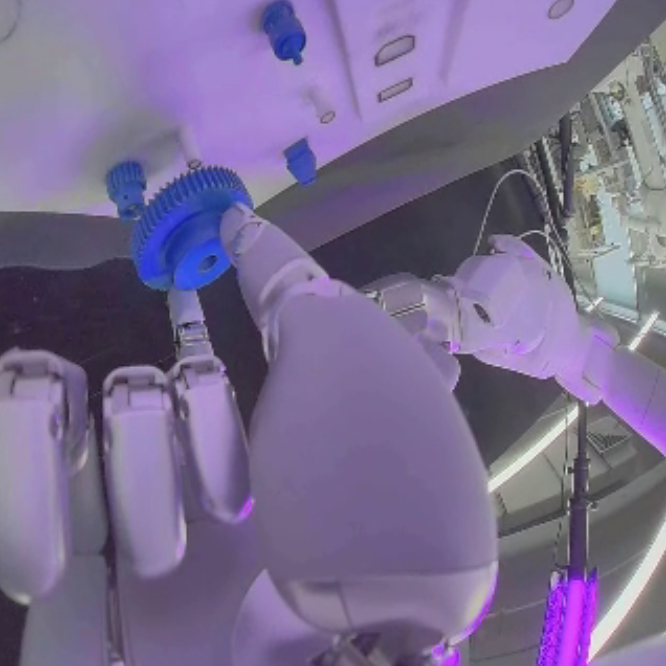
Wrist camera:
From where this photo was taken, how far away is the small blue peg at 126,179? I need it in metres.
The small blue peg at 126,179 sits about 0.111 m away.
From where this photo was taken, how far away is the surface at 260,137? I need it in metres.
The surface at 260,137 sits about 0.165 m away.
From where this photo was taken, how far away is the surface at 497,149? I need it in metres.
The surface at 497,149 sits about 0.436 m away.
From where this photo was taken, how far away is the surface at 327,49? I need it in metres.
The surface at 327,49 sits about 0.117 m away.
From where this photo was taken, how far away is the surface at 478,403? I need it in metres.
The surface at 478,403 sits about 1.173 m away.
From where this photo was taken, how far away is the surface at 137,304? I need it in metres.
The surface at 137,304 sits about 0.627 m away.
